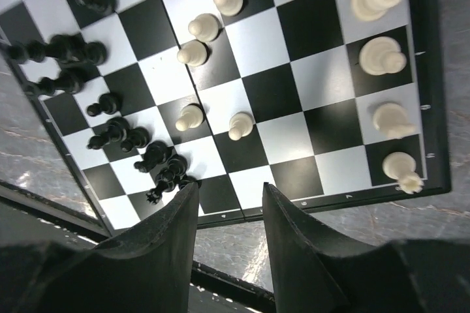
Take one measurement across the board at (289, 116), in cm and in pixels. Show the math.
True size ≈ 28.7 cm
Edge pixels: (41, 116), (444, 116)
Size in pixels = 444 - 41 = 403 px
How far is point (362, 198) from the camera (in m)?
0.20
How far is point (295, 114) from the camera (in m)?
0.18
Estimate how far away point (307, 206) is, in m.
0.21
